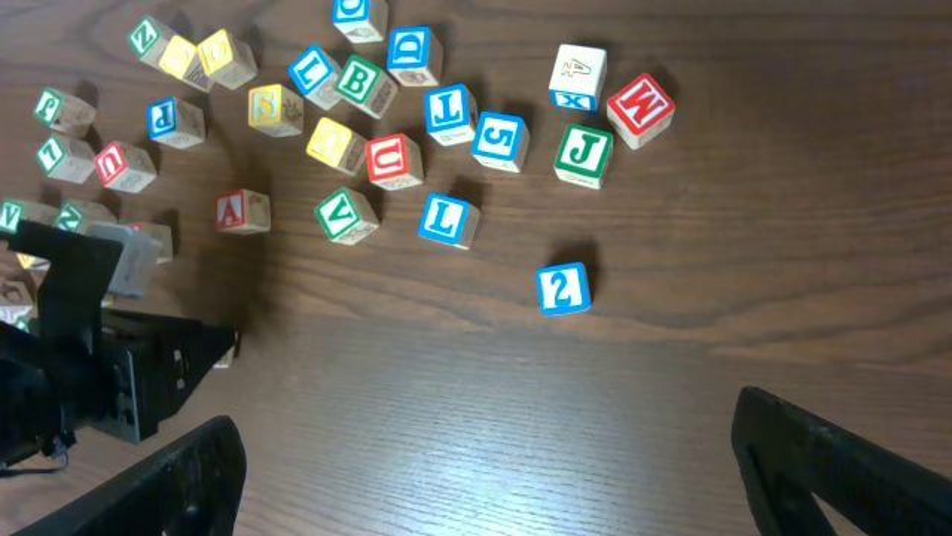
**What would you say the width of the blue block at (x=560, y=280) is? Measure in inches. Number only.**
1.2

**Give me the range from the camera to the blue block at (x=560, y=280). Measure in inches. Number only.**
11.8

